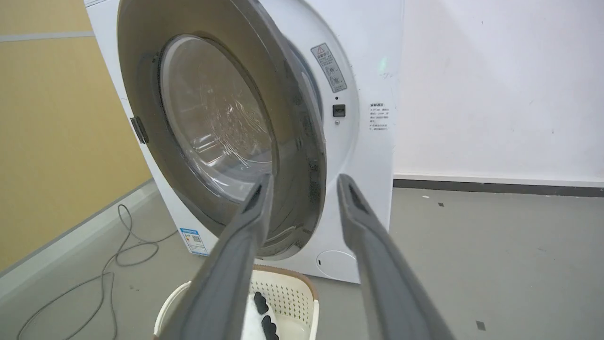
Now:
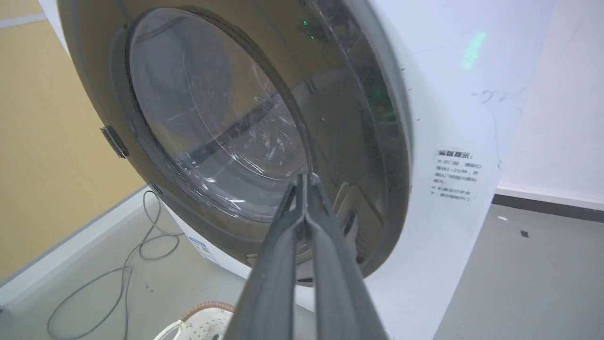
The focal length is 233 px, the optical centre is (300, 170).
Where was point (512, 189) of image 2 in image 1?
[429, 174]
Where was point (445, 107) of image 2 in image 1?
[370, 82]
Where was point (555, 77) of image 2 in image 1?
[440, 93]
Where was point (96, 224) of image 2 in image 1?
[63, 241]
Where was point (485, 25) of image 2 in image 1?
[380, 46]
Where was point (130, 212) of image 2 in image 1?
[98, 229]
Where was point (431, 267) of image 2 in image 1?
[376, 183]
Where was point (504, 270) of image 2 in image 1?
[431, 228]
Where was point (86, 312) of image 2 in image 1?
[64, 319]
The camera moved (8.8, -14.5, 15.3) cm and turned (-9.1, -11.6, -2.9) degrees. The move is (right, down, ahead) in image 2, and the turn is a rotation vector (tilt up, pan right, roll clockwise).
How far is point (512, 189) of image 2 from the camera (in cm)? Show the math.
Match in image 1: (429, 174)
Lens distortion: too large to triangulate
Estimated depth: about 65.0 cm
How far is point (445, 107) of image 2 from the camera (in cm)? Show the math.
Match in image 1: (370, 82)
Lens distortion: small
Corrected for the turn = (370, 82) rotated by (9.1, 11.6, 2.9) degrees = (441, 31)
Shift in y = 31 - 107 = -76 px
Pixels from centre = 31 - 170 = -139 px
Depth = (focal length * move down - pixels from centre * move ahead) / shift = (233 * (-14.5) - (-139) * 15.3) / (-76) = (-3378.5 - (-2126.7)) / (-76) = -1251.8 / (-76) = 16.5 cm
